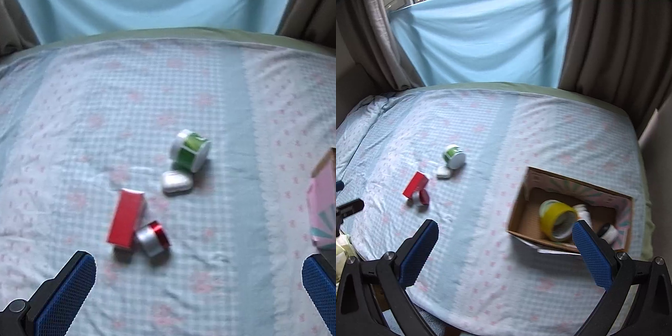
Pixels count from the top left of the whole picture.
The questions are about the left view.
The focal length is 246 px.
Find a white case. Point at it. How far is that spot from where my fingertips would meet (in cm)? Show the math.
Where the fingertips would meet: pixel (199, 249), depth ≈ 13.1 cm
White case: pixel (176, 182), depth ≈ 45.9 cm
Forward = object depth − fingertip depth = 45.9 − 13.1 = 32.8 cm
Right of the fingertips ≈ -4.3 cm
Down from the fingertips ≈ -3.9 cm
Total distance = √(forward² + right² + down²) = √(32.8² + (-4.3)² + (-3.9)²) = 33.3 cm
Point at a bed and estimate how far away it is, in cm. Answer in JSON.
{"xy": [80, 100], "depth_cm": 55.4}
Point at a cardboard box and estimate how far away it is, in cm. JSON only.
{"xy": [322, 196], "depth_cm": 42.1}
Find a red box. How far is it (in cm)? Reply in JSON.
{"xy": [126, 218], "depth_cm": 40.4}
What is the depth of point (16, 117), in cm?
52.9
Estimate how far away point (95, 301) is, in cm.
36.8
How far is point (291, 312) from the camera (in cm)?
37.5
